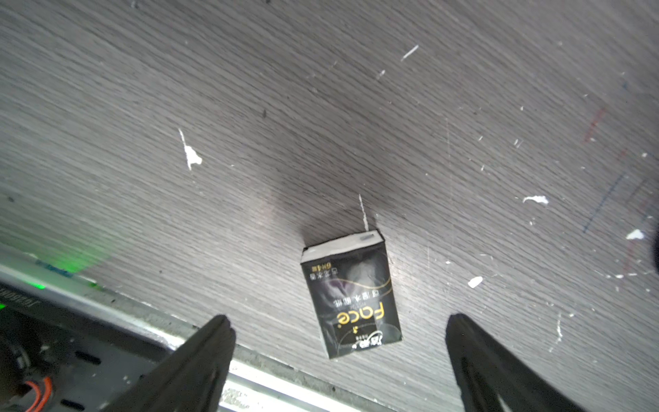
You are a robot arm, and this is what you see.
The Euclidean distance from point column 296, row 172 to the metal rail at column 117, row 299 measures 13.8 cm.
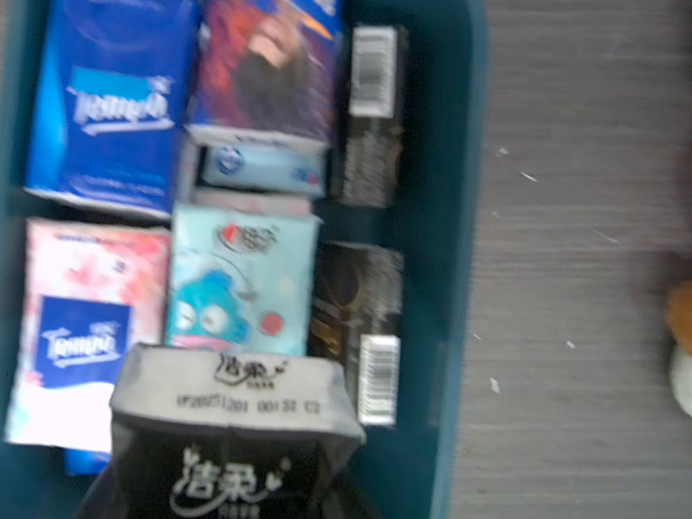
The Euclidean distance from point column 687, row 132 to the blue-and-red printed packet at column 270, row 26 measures 22.4 cm.
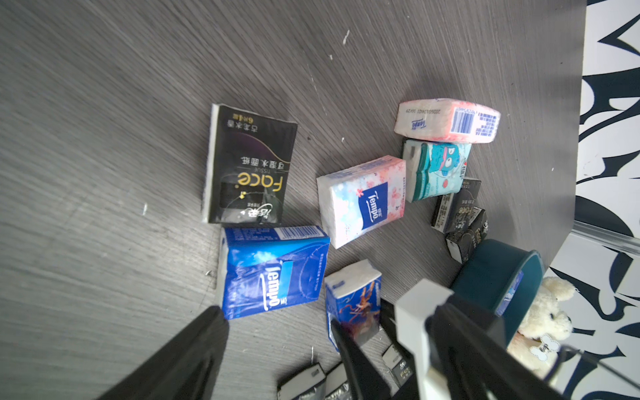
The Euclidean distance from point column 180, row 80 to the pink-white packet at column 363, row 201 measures 13.5 cm.
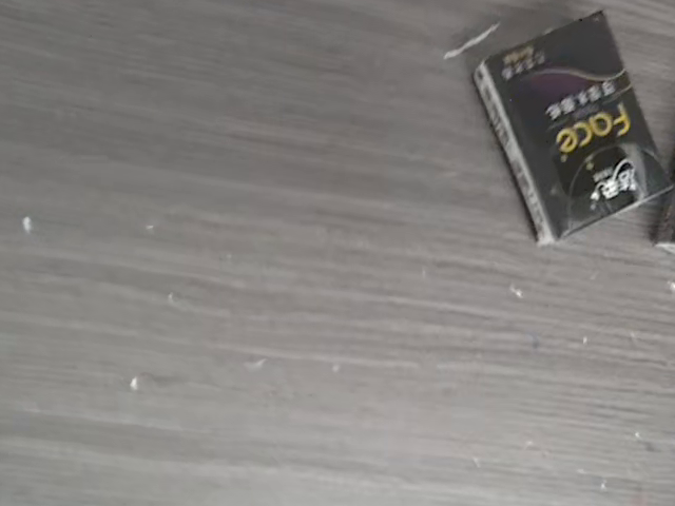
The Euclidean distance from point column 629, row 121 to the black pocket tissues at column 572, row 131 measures 2.1 cm.
